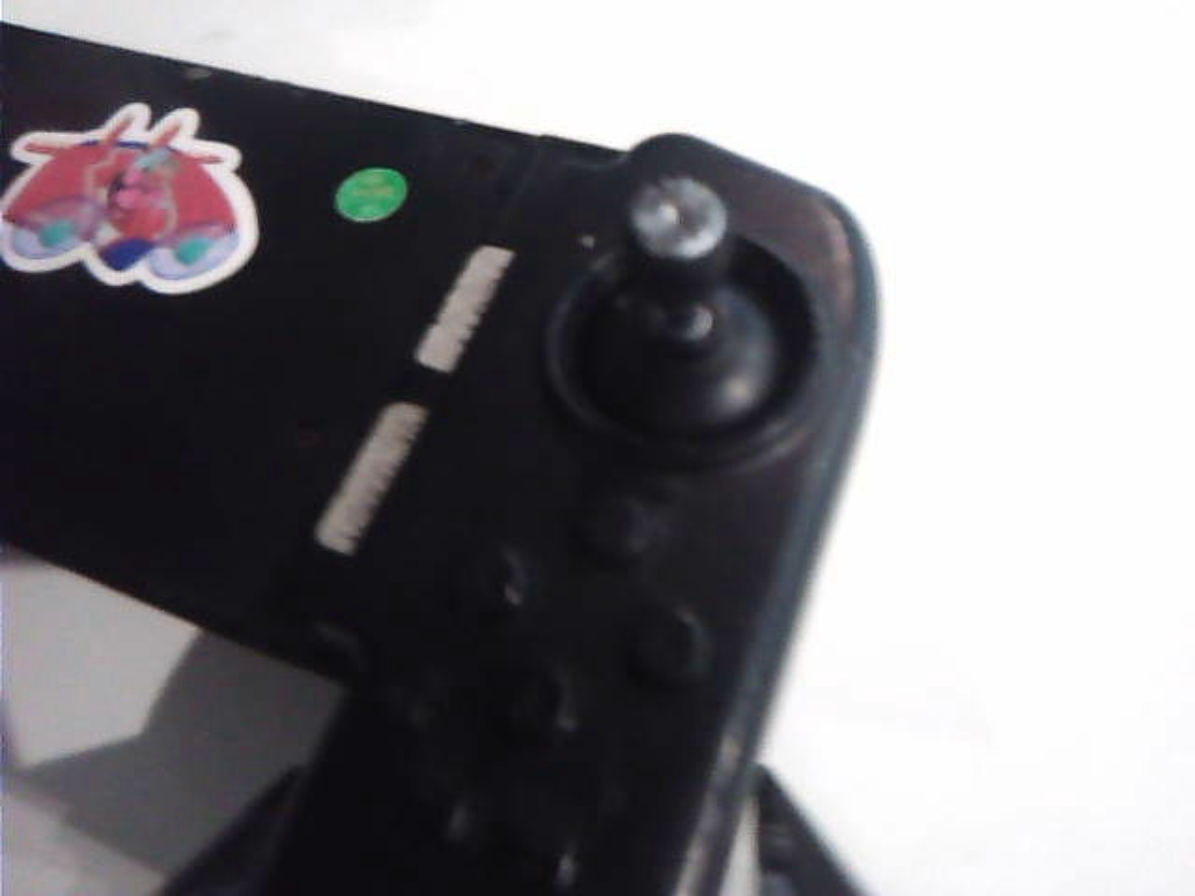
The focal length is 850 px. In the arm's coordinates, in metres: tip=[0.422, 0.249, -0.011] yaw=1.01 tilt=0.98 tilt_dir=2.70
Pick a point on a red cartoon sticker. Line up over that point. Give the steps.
Red cartoon sticker: pixel (135, 200)
Where the gripper would land: (528, 775)
Gap right in the picture ≈ -0.058 m
Gap up in the picture ≈ 0.075 m
Picture right, in the arm's axes = (cos(yaw), sin(yaw)) = (cos(1.01), sin(1.01)) = (0.532, 0.847)
Picture up, in the arm's axes = (-sin(yaw), cos(yaw)) = (-0.847, 0.532)
Move = gap right · picture right + gap up · picture up = -0.058 · (0.532, 0.847) + 0.075 · (-0.847, 0.532) = (-0.094, -0.009) m
Goal = tip + move = (0.422, 0.249) + (-0.094, -0.009) = (0.328, 0.240) m
Length of the move = √((-0.094)² + (-0.009)²) = 0.094 m
Already lined up (within 0.02 m)? 0.094 ≥ 0.02, so no
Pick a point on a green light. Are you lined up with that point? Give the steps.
Green light: pixel (370, 195)
Where the gripper would land: (528, 775)
Gap right in the picture ≈ -0.023 m
Gap up in the picture ≈ 0.072 m
Picture right, in the arm's axes = (cos(yaw), sin(yaw)) = (cos(1.01), sin(1.01)) = (0.532, 0.847)
Picture up, in the arm's axes = (-sin(yaw), cos(yaw)) = (-0.847, 0.532)
Move = gap right · picture right + gap up · picture up = -0.023 · (0.532, 0.847) + 0.072 · (-0.847, 0.532) = (-0.073, 0.019) m
Goal = tip + move = (0.422, 0.249) + (-0.073, 0.019) = (0.349, 0.268) m
Length of the move = √((-0.073)² + 0.019²) = 0.075 m
Lined up (within 0.02 m)? 0.075 ≥ 0.02, so no
